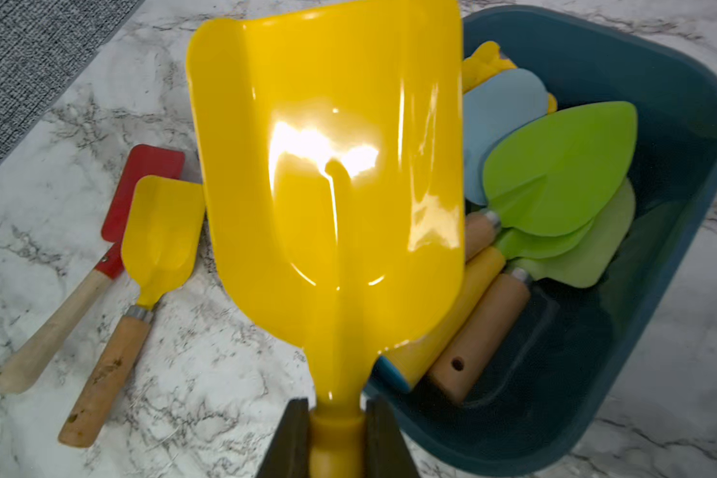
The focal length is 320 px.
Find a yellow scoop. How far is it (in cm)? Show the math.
Location: (326, 91)
Edges: (221, 279), (462, 244)
Apparent size = sqrt((462 - 221)^2 + (279 - 244)^2) = 244 px
Real size ≈ 7.7 cm
Distance = focal length * real size / apparent size = 320 * 7.7 / 244 = 10.1 cm
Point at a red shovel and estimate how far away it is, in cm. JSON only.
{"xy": [150, 160], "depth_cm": 30.1}
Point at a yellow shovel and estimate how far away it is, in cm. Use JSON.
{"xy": [166, 212], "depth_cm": 27.1}
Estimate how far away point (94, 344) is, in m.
0.26
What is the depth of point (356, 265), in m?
0.11
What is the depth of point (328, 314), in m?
0.10
